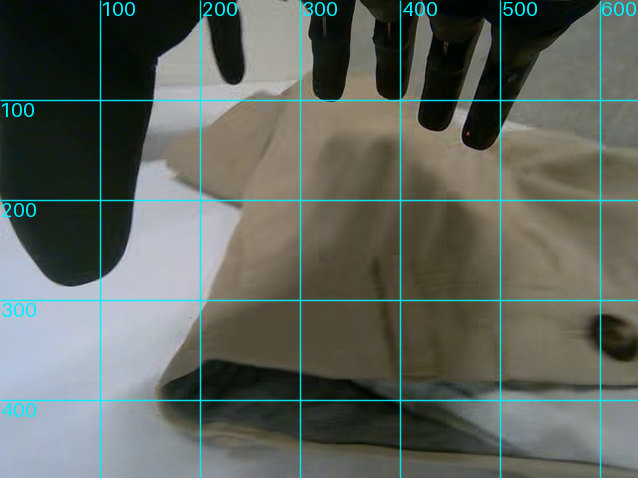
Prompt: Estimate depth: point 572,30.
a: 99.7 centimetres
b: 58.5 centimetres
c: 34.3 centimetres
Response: b

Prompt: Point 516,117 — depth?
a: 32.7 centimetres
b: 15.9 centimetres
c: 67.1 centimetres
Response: c

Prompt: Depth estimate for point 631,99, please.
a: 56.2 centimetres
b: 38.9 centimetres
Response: a

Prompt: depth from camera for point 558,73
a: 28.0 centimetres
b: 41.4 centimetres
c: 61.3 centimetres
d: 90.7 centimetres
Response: c

